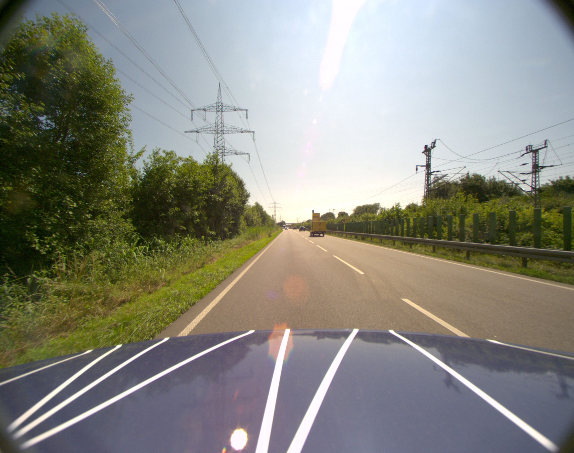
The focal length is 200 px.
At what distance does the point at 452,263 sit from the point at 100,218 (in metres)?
14.0

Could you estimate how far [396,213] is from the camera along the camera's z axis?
69.3ft

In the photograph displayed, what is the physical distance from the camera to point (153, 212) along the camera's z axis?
421 inches

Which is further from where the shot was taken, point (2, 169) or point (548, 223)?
point (548, 223)

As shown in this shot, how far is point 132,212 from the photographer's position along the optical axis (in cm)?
1001

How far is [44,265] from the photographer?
5115 millimetres

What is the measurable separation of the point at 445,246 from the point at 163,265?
12367 mm

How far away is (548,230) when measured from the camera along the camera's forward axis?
9.06 metres

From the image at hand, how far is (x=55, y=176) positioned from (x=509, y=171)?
37667mm

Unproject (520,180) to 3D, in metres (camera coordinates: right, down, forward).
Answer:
(27.56, -5.71, 23.90)

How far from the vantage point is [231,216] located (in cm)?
2175

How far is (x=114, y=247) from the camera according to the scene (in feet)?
23.3

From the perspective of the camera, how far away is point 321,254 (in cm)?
1176

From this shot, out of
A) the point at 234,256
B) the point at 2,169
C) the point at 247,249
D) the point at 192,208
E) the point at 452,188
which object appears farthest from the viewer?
the point at 452,188

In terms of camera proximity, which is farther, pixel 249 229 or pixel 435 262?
pixel 249 229

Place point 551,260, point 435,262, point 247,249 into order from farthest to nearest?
point 247,249 → point 435,262 → point 551,260

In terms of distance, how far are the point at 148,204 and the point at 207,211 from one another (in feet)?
13.9

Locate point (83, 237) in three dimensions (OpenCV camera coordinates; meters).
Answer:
(-6.32, 0.26, 6.23)

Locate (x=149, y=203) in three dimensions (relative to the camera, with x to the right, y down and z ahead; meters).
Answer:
(-7.09, -1.30, 10.29)

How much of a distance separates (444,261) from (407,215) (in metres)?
13.9

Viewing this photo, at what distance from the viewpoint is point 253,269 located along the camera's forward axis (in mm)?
8044

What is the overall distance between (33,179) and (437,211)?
20.7 meters

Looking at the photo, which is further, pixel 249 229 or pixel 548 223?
pixel 249 229
